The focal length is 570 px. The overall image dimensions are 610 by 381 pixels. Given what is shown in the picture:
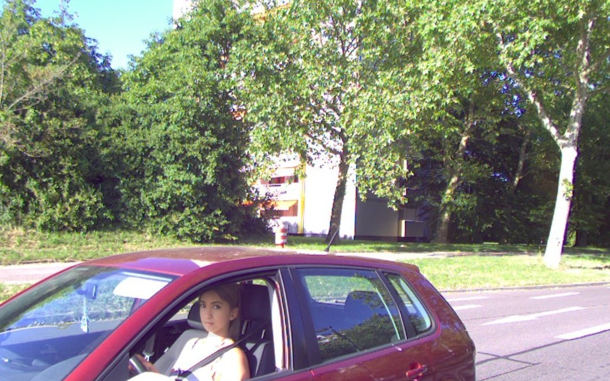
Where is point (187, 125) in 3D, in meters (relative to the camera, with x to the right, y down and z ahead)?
(-4.95, -2.61, 23.60)

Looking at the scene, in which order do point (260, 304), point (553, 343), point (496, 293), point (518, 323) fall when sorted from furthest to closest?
point (496, 293)
point (518, 323)
point (553, 343)
point (260, 304)

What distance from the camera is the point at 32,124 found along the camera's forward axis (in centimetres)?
1892

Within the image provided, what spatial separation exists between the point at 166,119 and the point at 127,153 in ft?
7.39

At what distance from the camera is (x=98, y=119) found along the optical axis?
2189cm

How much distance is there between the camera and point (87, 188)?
20.4 meters

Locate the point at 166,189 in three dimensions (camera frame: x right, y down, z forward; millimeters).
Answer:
(-5378, -60, 21699)

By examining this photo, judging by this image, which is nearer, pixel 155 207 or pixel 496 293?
pixel 496 293

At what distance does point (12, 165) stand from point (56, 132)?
6.43 ft

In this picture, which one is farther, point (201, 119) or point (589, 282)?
point (201, 119)

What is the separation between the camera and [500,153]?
42619 millimetres

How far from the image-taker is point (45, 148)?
716 inches

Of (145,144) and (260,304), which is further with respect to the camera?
(145,144)

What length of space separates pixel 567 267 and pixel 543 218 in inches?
730

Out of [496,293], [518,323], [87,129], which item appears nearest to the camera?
[518,323]

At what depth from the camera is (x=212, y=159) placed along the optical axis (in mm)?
22655

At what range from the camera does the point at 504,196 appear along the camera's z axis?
41371 millimetres

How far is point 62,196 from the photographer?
1960 cm

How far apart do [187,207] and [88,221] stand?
12.6 ft

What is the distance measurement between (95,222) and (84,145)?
113 inches

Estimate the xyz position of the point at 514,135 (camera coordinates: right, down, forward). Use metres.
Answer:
(14.44, -3.60, 42.89)

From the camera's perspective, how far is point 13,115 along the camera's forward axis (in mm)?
18120

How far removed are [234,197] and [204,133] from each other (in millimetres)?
2863
